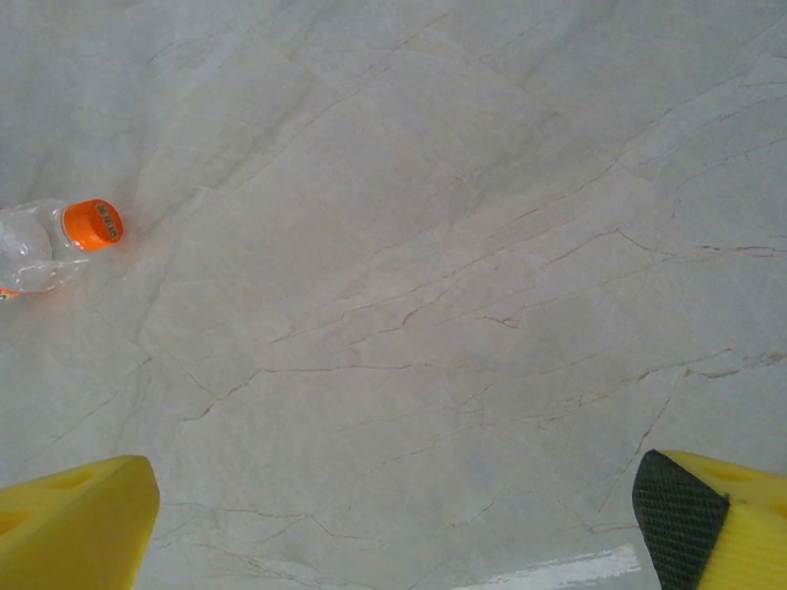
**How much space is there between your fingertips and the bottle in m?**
0.350 m

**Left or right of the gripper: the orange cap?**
Left

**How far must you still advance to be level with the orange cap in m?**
0.212 m

